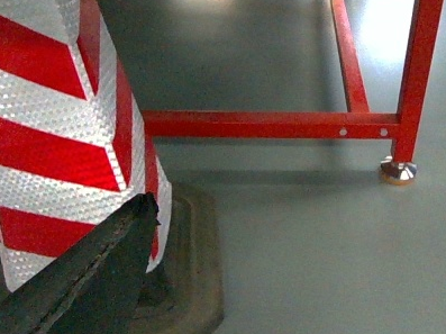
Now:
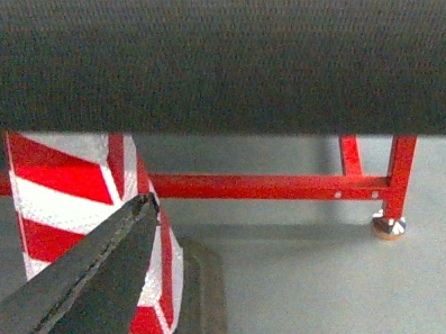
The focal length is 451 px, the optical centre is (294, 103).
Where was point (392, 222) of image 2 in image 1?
[402, 166]
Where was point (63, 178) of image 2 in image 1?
[26, 59]
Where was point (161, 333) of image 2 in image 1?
hidden
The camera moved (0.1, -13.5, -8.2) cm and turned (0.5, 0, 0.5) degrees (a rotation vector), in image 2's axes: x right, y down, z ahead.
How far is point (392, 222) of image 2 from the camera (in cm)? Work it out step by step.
In image 1: (402, 166)
Lens distortion: small
Corrected for the turn = (402, 166) rotated by (-0.5, 0, -0.5) degrees = (403, 169)
Disparity in y = 169 - 222 = -53 px
Pixels from centre = 169 - 103 = 66 px
Depth = (focal length * move down - pixels from centre * move ahead) / disparity = (451 * (-13.5) - 66 * (-8.2)) / (-53) = (-6088.5 - (-541.2)) / (-53) = -5547.3 / (-53) = 104.7 cm
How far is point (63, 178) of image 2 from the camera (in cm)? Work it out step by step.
In image 1: (26, 59)
Lens distortion: small
Corrected for the turn = (26, 59) rotated by (-0.5, 0, -0.5) degrees = (26, 65)
Disparity in y = 65 - 178 = -113 px
Pixels from centre = 65 - 103 = -38 px
Depth = (focal length * move down - pixels from centre * move ahead) / disparity = (451 * (-13.5) - (-38) * (-8.2)) / (-113) = (-6088.5 - 311.6) / (-113) = -6400.1 / (-113) = 56.6 cm
